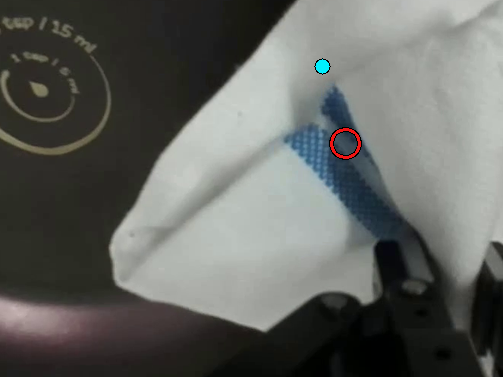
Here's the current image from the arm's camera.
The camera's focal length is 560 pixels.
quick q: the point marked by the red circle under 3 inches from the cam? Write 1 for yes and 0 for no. 0
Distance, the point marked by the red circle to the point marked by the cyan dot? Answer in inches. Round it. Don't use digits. one inch
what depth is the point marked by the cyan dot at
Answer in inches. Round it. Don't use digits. six inches
